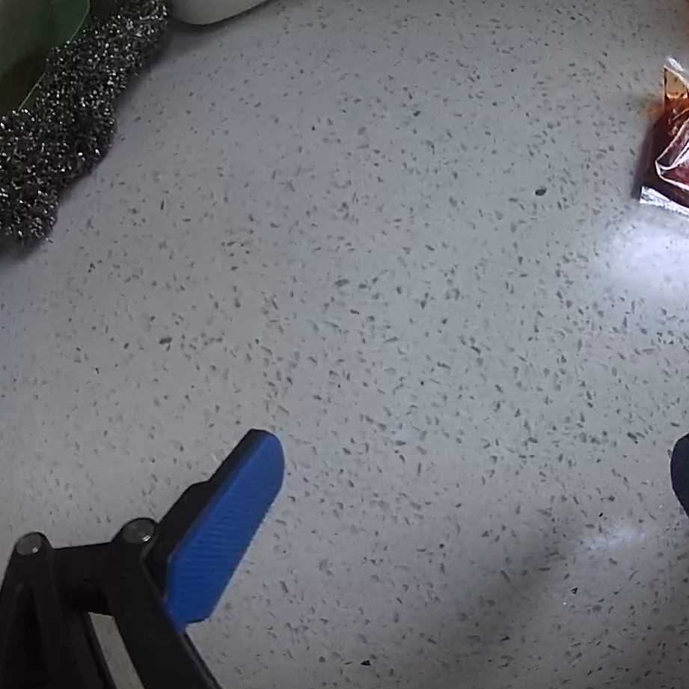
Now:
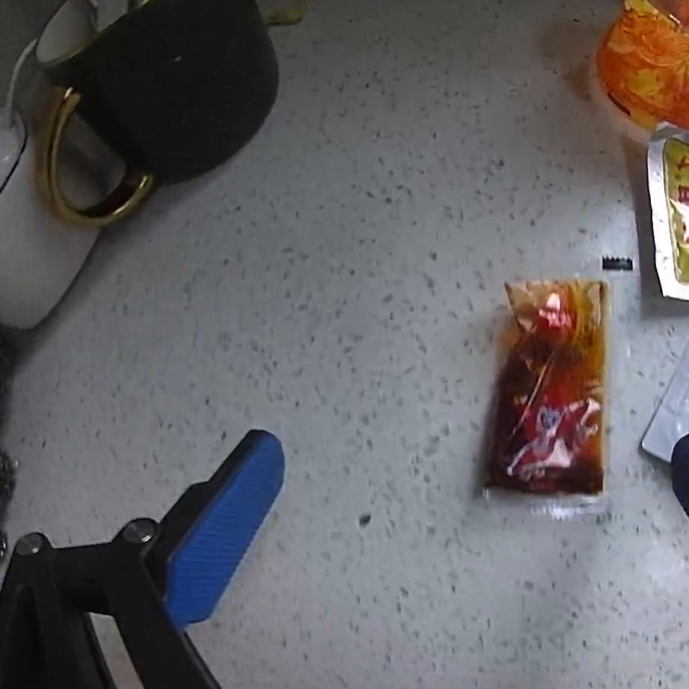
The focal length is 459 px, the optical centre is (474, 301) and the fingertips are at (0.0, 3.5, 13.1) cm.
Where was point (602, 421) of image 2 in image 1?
out of view
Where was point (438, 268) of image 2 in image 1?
[608, 61]
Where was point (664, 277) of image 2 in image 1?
out of view
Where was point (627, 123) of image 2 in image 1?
out of view
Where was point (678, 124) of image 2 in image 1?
out of view
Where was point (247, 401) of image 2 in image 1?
[446, 94]
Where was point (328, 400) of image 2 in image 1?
[522, 107]
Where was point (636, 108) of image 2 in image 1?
out of view
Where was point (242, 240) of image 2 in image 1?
[454, 7]
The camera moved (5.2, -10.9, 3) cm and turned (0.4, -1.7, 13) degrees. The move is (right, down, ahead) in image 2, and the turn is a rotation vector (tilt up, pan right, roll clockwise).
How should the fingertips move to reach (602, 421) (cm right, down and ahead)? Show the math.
In image 1: out of view, so can't triangulate
Depth by eye: about 13.1 cm
Right of the camera: about 3.8 cm
Down from the camera: about 3.6 cm
Offset = (right, down, depth) - fingertips = (3.8, 3.6, 13.1) - (0.0, 3.5, 13.1) = (3.8, 0.1, 0.0) cm
Between the fingers? maybe
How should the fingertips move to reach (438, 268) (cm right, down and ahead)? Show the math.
In image 1: (608, 61)
Lens distortion: too large to triangulate
Depth by eye: about 15.1 cm
Right of the camera = (x - centre x) * depth / focal length = (438 - 474) * 15.1 / 459 = -1.2 cm
Down from the camera = (y - centre y) * depth / focal length = (268 - 301) * 15.1 / 459 = -1.1 cm
Offset = (right, down, depth) - fingertips = (-1.2, -1.1, 15.1) - (0.0, 3.5, 13.1) = (-1.2, -4.6, 2.0) cm
Between the fingers? no
